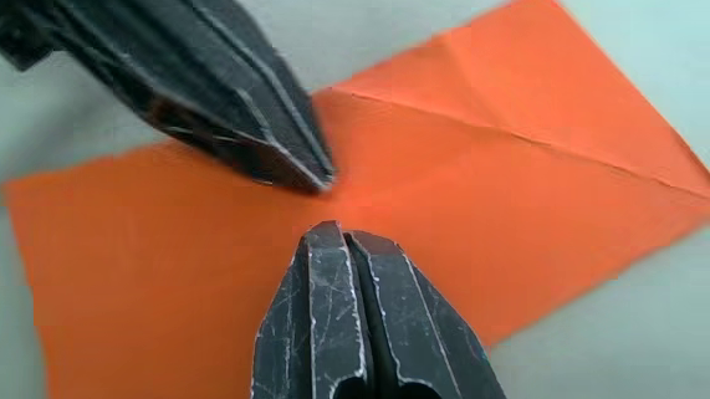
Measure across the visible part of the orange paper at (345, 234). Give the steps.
True size ≈ 14.9 cm
Endpoints: (43, 346), (660, 118)
Size in pixels = √((660 - 43)² + (346 - 118)²) = 658 px
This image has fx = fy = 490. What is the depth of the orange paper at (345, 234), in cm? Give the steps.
Distance = focal length × true size / size in pixels = 490 × 14.9 / 658 = 11.1 cm
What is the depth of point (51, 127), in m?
0.121
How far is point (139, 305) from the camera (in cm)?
9.6
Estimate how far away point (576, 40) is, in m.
0.140
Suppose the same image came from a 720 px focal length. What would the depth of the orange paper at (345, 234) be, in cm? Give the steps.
Distance = focal length × true size / size in pixels = 720 × 14.9 / 658 = 16.3 cm
